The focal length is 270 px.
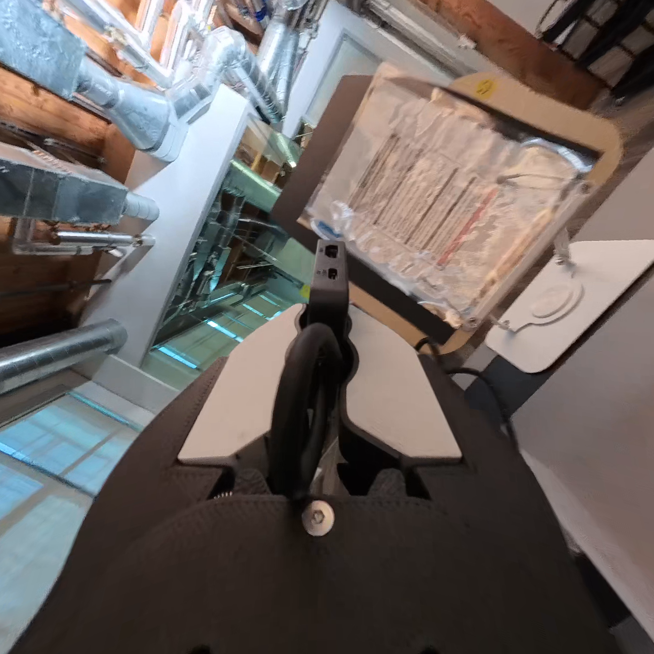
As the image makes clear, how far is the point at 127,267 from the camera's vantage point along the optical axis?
2808 mm

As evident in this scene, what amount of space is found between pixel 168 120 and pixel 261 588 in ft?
9.780

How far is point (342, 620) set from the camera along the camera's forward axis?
0.039 m

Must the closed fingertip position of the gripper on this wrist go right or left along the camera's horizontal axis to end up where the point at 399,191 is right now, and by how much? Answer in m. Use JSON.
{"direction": "right", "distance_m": 0.107}

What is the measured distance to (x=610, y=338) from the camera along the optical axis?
0.340m

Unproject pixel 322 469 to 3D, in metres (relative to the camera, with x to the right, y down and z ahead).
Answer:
(-0.055, 1.594, 3.068)

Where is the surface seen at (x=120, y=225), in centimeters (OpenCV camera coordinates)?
(-203.9, -100.2, 270.3)

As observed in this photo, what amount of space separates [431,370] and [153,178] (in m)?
3.279

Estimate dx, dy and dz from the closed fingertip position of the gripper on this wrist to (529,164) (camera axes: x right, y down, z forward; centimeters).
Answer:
(25.5, -19.7, 20.1)

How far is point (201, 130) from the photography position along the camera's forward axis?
2414mm

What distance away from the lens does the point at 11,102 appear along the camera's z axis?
1.812 meters

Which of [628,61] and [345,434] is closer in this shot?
[345,434]

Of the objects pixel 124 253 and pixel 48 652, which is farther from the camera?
pixel 124 253

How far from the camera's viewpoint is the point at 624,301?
35.3 centimetres

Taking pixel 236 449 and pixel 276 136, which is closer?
pixel 236 449

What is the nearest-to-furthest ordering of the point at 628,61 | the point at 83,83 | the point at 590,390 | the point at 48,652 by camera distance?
the point at 48,652 → the point at 590,390 → the point at 83,83 → the point at 628,61

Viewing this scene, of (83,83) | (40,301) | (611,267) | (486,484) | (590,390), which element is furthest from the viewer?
(40,301)

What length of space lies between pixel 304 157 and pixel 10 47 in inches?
71.26

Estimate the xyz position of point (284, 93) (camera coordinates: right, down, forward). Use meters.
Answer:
(-0.461, -2.519, 2.956)

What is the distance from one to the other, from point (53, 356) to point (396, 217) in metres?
3.063

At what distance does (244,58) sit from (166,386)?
10.290ft

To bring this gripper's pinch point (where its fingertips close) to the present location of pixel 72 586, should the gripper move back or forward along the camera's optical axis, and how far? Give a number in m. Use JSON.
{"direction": "back", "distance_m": 0.100}

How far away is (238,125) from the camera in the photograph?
7.840 ft

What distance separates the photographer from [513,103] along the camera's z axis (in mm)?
348

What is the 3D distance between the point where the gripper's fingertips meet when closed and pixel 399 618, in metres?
0.117

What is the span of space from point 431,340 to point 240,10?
3967 millimetres

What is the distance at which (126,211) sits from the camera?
2293mm
